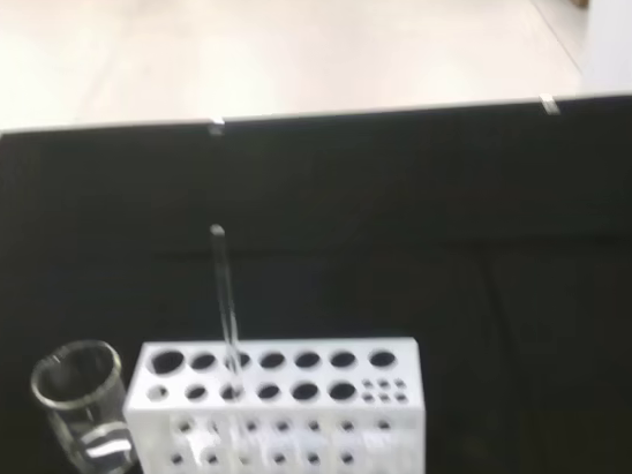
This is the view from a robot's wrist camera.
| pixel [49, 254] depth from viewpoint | 85.2 centimetres |
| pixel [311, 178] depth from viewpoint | 95.2 centimetres |
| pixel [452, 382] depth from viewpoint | 65.2 centimetres |
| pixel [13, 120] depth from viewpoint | 258.7 centimetres |
